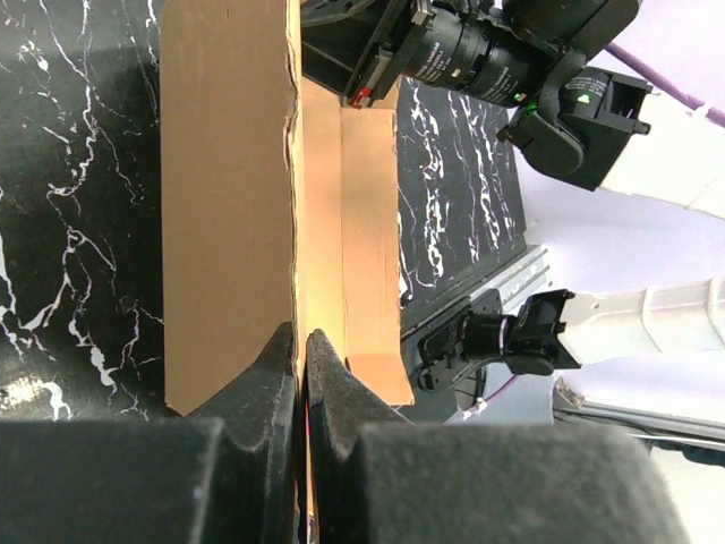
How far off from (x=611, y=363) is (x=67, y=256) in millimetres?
855

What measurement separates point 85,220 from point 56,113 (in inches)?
2.78

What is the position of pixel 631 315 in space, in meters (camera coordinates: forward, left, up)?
(0.504, -0.260, -0.043)

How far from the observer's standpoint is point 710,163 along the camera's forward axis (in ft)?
1.169

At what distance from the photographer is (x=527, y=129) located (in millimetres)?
368

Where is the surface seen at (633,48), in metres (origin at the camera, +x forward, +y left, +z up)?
(0.707, -0.366, 0.305)

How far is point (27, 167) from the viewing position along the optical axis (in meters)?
0.284

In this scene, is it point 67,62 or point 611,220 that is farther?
point 611,220

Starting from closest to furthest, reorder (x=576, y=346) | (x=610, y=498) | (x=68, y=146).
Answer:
(x=610, y=498) < (x=68, y=146) < (x=576, y=346)

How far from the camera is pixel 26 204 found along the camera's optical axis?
28.3cm

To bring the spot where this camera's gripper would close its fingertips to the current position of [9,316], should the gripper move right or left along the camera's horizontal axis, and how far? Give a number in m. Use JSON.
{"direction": "left", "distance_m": 0.196}

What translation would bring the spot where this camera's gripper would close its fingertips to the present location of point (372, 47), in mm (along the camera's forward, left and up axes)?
(181, -24, 169)

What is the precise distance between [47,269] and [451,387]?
497 millimetres

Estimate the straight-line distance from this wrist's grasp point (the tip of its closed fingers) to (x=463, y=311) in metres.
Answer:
0.542

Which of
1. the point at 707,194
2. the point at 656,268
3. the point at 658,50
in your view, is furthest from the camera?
the point at 656,268

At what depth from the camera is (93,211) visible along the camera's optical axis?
31.4cm

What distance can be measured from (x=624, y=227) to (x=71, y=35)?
30.12 inches

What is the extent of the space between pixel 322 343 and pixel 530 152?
0.307 metres

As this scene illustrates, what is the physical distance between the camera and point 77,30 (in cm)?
30.9

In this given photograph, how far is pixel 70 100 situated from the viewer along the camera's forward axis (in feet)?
0.998

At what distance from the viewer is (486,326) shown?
2.080 ft

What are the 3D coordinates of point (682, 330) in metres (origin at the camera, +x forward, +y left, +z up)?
(0.474, -0.288, -0.053)

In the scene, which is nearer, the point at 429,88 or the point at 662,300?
the point at 662,300

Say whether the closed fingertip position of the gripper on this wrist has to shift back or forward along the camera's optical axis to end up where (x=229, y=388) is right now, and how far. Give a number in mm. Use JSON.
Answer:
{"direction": "back", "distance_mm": 57}

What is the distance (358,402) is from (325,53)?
31.0cm

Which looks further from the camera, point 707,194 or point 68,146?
point 707,194

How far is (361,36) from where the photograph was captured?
329 millimetres
